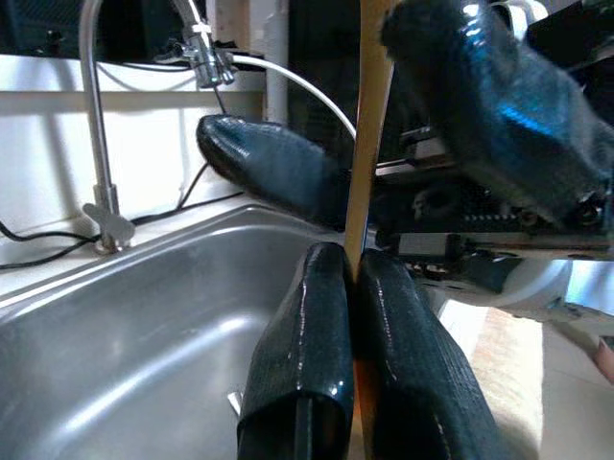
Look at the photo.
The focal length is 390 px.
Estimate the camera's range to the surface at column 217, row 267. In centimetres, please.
62.0 cm.
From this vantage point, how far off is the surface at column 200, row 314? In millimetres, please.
615 mm.
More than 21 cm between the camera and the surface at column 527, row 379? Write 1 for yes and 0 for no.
1
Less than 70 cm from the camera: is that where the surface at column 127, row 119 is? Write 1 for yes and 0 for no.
1
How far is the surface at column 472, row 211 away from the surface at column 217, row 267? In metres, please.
0.536 m.
